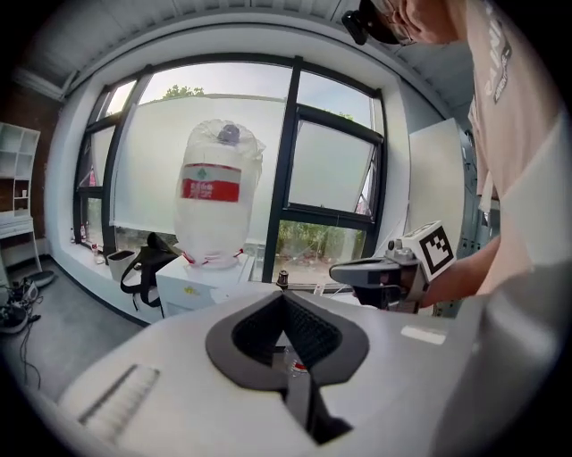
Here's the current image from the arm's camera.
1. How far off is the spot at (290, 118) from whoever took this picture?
That's 85.6 cm.
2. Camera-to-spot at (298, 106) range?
Close to 85.8 cm.
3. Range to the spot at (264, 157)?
It's roughly 95.7 cm from the lens.
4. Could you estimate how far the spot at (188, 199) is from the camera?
Its depth is about 31.8 cm.
